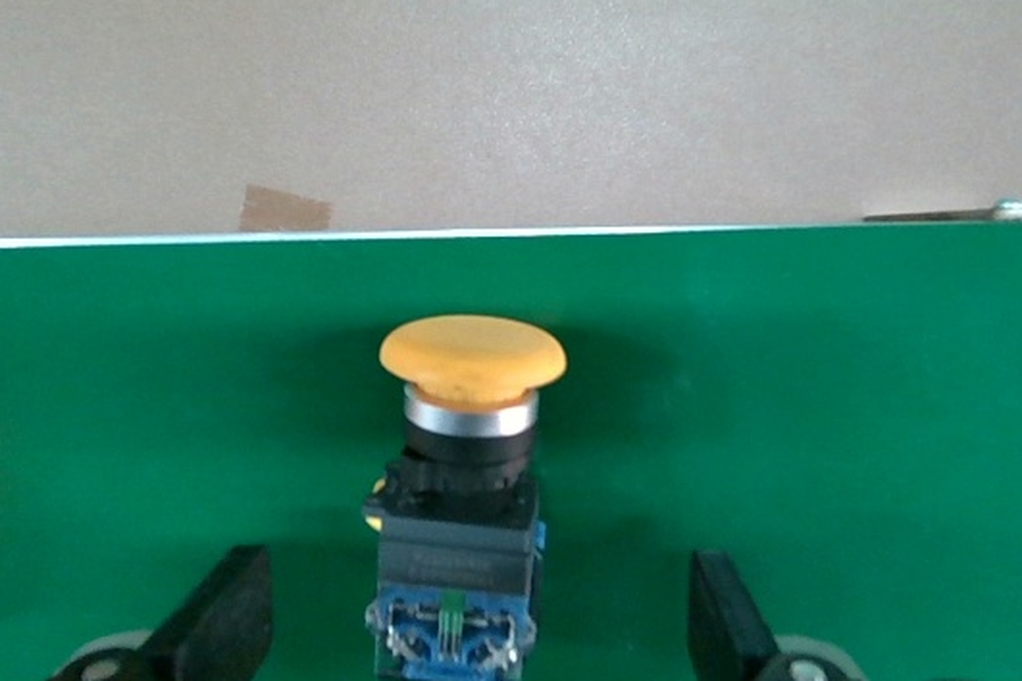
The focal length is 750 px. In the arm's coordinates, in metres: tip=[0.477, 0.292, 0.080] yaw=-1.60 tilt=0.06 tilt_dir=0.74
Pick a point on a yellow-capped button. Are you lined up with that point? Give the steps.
Yellow-capped button: at (464, 474)
Spot straight below the gripper: (487, 572)
Error right in the picture ≈ -0.003 m
Error up in the picture ≈ 0.027 m
Picture right, in the arm's axes = (cos(yaw), sin(yaw)) = (cos(-1.60), sin(-1.60)) = (-0.029, -1.000)
Picture up, in the arm's axes = (-sin(yaw), cos(yaw)) = (1.000, -0.029)
Move = error right × picture right + error up × picture up = -0.003 × (-0.029, -1.000) + 0.027 × (1.000, -0.029) = (0.027, 0.002) m
Target = tip + move = (0.477, 0.292) + (0.027, 0.002) = (0.504, 0.294) m
Distance to move = √(0.027² + 0.002²) = 0.027 m
Lined up (within 0.02 m)? 0.027 ≥ 0.02, so no
